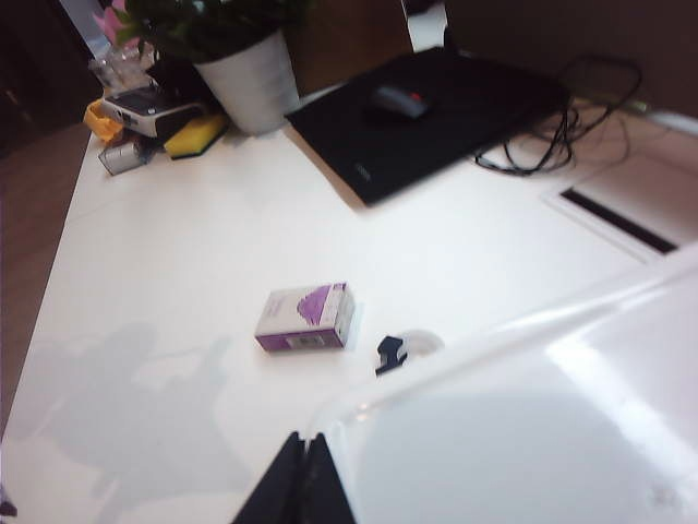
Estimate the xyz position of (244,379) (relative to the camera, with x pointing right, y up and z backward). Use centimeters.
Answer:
(-9.4, -10.1, -42.2)

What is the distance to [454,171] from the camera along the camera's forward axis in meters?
0.576

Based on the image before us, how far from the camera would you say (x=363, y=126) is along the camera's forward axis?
70.2 centimetres

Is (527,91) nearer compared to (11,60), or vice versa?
(527,91)

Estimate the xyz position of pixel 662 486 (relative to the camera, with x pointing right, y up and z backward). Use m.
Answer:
(0.158, -0.116, -0.255)

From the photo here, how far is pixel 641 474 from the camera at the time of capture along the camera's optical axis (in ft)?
0.871

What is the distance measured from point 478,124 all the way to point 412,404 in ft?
1.262

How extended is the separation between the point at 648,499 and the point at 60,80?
4.875m

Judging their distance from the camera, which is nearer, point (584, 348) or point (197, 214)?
point (584, 348)

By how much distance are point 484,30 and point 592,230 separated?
419 mm

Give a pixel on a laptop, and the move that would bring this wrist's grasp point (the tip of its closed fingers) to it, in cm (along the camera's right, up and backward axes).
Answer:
(436, 121), offset (11.4, 21.6, -54.5)

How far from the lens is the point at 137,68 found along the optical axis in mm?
1123

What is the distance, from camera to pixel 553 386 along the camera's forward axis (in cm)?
31.9

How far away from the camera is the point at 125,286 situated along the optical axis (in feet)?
1.982

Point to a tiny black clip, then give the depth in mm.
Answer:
[389, 352], 370 mm

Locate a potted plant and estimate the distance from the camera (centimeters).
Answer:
[248,78], 80.9 centimeters

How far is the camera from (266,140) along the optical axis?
2.755ft

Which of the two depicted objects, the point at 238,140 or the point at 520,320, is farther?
the point at 238,140

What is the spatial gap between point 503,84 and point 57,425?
64.1 centimetres

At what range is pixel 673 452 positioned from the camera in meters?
0.268
